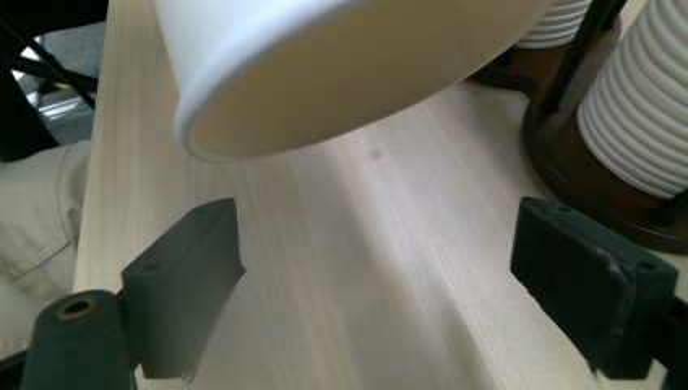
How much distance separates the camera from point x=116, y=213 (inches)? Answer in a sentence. The z-distance from the camera to point x=116, y=213 is 6.9 in.
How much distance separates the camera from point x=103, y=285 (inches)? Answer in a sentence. The z-distance from the camera to point x=103, y=285 is 6.1 in.
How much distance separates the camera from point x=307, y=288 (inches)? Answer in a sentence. The z-distance from the camera to point x=307, y=288 is 5.8 in.
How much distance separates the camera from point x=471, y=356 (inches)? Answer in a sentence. The z-distance from the camera to point x=471, y=356 is 5.0 in.
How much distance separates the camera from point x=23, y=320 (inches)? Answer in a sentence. The z-distance from the camera to point x=23, y=320 is 8.4 in.
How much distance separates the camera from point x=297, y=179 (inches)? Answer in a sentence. The z-distance from the camera to point x=297, y=179 is 6.9 in.
